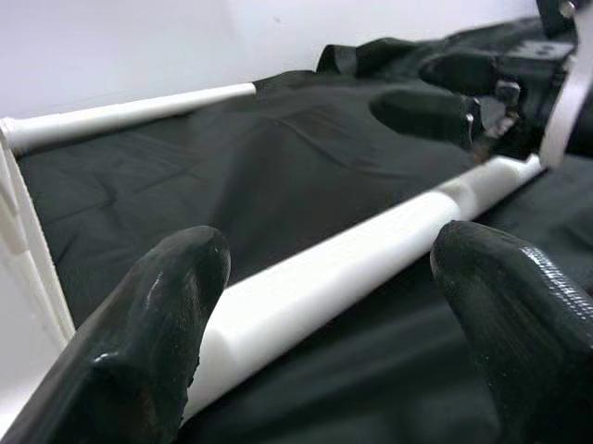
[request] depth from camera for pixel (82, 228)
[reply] ~27.9 cm
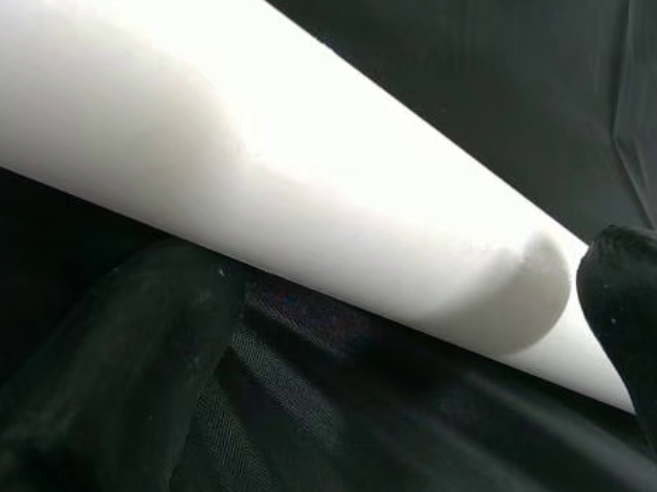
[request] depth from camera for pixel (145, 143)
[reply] ~6.6 cm
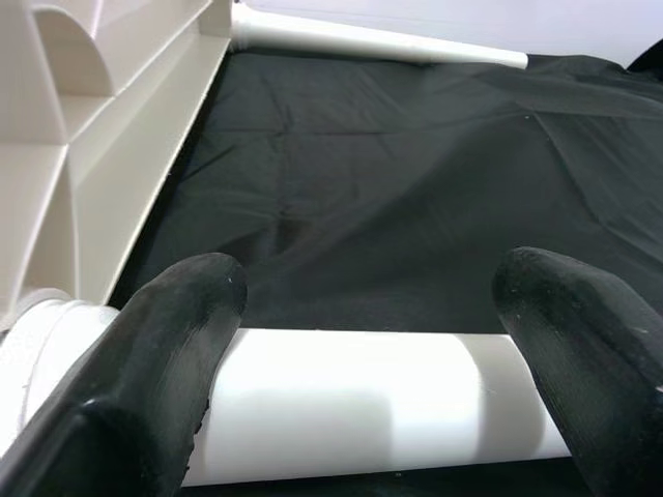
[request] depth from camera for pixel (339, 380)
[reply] ~9.7 cm
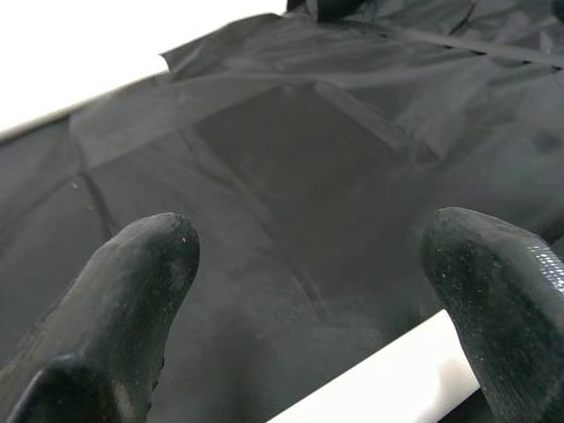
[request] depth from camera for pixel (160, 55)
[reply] ~50.9 cm
